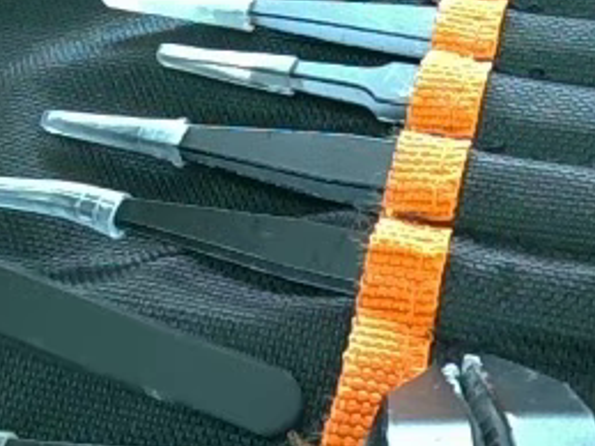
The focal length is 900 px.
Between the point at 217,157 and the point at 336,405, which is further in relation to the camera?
the point at 217,157

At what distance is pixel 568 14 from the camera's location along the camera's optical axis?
5.45 inches

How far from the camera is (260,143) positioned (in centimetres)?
13.7

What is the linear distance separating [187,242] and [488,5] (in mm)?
57

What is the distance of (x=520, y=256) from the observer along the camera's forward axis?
4.72 inches

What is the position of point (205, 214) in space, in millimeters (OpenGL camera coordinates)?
(-13, 1, -132)

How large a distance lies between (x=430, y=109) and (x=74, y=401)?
6.3cm

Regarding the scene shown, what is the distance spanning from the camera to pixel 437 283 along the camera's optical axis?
0.12 metres

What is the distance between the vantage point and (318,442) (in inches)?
4.29

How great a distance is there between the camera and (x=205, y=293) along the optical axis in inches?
4.94

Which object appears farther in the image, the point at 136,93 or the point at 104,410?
the point at 136,93

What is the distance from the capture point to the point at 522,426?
0.07 meters

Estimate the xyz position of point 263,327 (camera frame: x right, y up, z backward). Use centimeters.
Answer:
(-0.4, -1.4, -12.0)

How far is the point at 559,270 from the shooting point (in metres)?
0.12

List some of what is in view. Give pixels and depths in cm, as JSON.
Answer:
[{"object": "orange slot strip", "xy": [426, 178], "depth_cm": 12.6}]

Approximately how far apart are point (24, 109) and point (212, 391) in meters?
0.06
